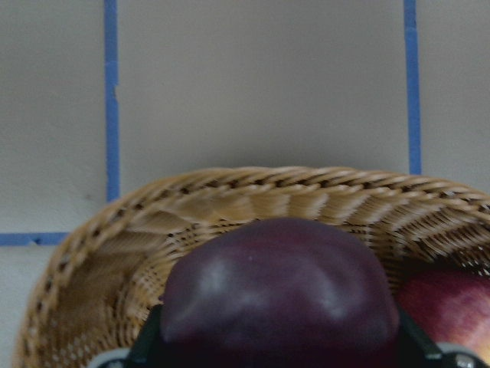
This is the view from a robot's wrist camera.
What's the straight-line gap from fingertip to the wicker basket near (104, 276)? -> approx. 0.128 meters
